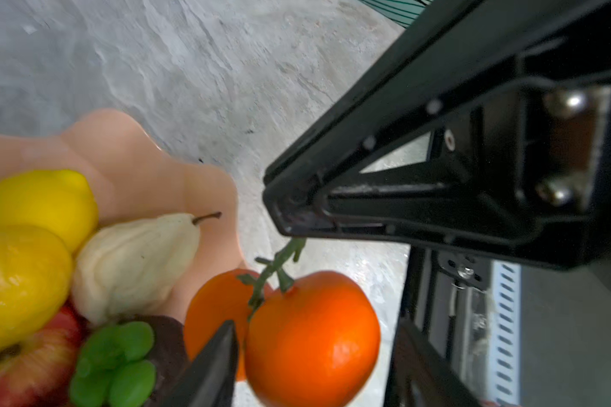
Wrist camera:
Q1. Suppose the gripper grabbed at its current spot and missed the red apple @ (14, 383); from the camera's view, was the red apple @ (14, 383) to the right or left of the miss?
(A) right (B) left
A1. (B)

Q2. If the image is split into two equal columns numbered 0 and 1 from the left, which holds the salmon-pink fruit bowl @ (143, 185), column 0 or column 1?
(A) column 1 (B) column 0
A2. (B)

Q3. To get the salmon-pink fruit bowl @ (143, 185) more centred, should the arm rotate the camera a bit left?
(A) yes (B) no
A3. (A)

